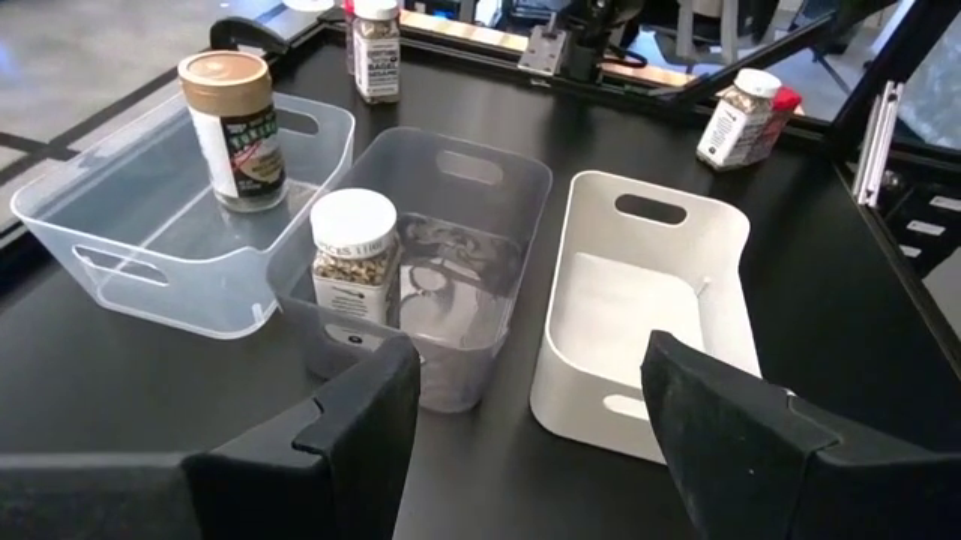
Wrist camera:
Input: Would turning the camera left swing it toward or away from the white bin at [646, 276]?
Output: away from
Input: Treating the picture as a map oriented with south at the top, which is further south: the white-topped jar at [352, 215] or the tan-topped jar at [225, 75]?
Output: the tan-topped jar
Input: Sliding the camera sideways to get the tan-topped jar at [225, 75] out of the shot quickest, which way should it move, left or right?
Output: right
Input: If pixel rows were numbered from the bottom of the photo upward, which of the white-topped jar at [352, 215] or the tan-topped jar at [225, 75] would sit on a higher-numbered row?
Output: the tan-topped jar
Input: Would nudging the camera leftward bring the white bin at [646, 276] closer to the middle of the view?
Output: no
